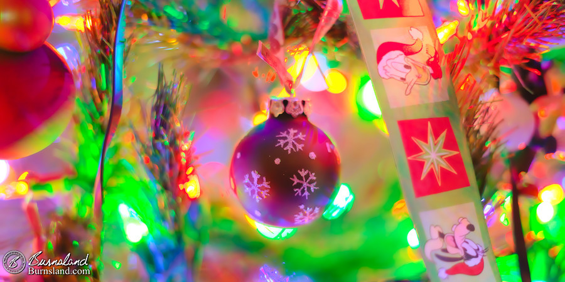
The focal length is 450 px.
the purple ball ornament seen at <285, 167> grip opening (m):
0.04
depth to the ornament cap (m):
0.17
